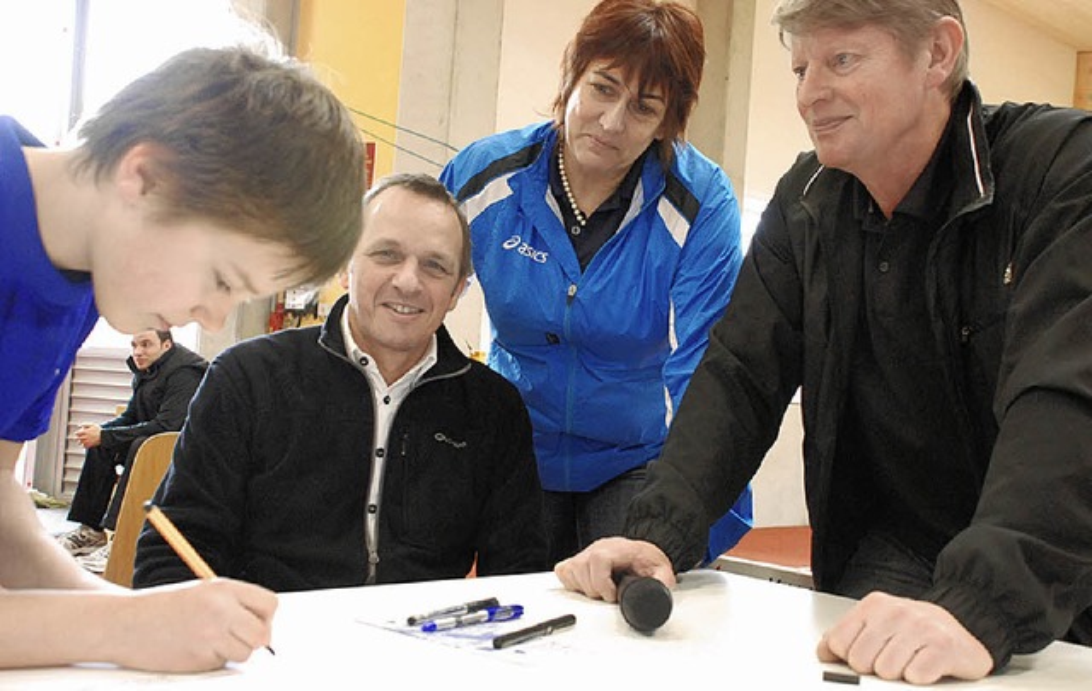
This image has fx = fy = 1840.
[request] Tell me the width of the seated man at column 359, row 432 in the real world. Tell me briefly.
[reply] Probably around 1.7ft.
